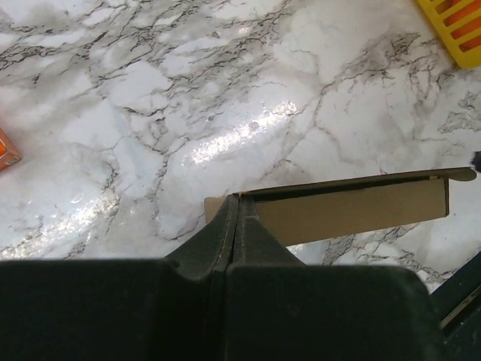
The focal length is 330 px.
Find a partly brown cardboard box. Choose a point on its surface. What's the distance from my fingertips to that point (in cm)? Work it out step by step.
Where the fingertips would meet: pixel (239, 205), depth ~ 14.9 cm
Partly brown cardboard box: pixel (312, 211), depth ~ 16.0 cm
Ahead = object depth - fingertip depth = 16.0 - 14.9 = 1.1 cm
Right of the fingertips ~ 3.5 cm
Down from the fingertips ~ 0.5 cm
Straight-line distance = sqrt(ahead**2 + right**2 + down**2) = sqrt(1.1**2 + 3.5**2 + 0.5**2) = 3.7 cm
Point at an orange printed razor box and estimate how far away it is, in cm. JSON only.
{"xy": [1, 154], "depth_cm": 18.7}
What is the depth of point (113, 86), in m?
0.23
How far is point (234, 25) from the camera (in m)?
0.27
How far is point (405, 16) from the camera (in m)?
0.33
